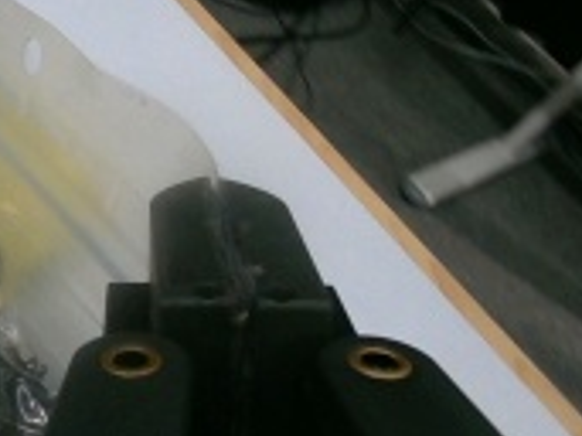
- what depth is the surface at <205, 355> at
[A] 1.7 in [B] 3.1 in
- B
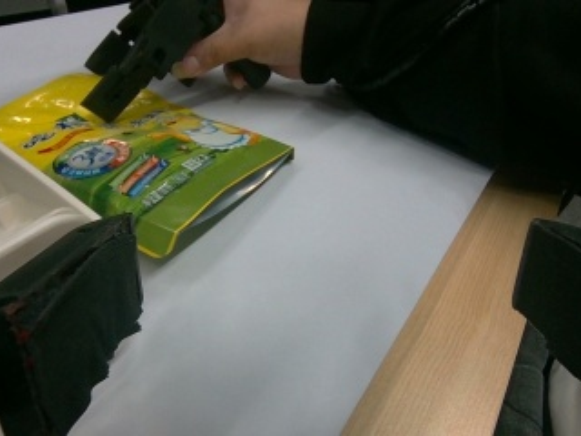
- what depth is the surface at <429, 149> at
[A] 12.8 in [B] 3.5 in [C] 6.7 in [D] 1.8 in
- A
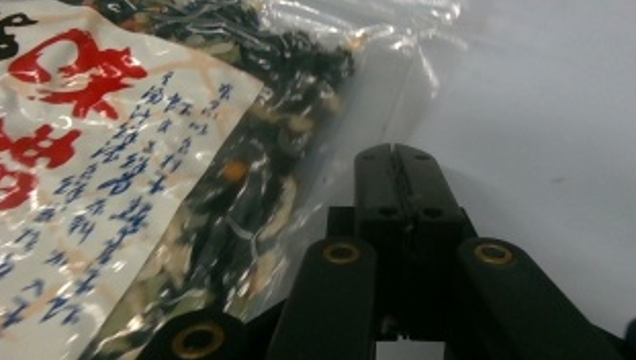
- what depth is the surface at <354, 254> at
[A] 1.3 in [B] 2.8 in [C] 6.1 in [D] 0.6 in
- B
